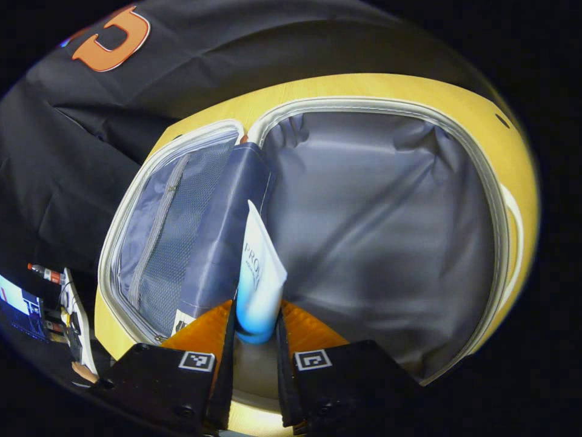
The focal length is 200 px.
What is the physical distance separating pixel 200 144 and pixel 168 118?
35.0 cm

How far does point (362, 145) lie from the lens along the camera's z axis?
0.181 meters

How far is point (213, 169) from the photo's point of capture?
19.4cm

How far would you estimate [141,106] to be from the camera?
313 millimetres

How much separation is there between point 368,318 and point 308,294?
53 millimetres

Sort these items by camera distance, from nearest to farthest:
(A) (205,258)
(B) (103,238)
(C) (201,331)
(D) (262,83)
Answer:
1. (C) (201,331)
2. (A) (205,258)
3. (D) (262,83)
4. (B) (103,238)

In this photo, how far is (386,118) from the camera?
0.493ft

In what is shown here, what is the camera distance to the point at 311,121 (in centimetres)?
17.3

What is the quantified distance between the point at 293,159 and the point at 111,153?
2.191 ft

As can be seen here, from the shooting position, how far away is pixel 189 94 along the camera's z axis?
1.047 feet

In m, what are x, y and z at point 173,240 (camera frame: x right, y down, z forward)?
(-0.122, 0.026, 0.171)

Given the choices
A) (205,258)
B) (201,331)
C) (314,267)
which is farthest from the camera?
(314,267)

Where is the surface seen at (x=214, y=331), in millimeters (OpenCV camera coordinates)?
(-37, 68, 79)

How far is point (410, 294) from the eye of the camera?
0.115 m

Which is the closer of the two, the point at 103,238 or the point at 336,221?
the point at 336,221

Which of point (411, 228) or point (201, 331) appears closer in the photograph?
point (201, 331)

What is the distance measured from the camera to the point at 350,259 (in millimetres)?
144

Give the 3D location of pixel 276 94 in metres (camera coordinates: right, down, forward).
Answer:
(-0.016, -0.279, 0.307)

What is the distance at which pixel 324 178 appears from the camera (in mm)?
179

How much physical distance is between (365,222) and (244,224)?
3.88 inches

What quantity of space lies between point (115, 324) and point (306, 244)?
40.4cm

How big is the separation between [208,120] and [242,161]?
315mm

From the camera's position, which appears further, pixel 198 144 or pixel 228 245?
pixel 198 144
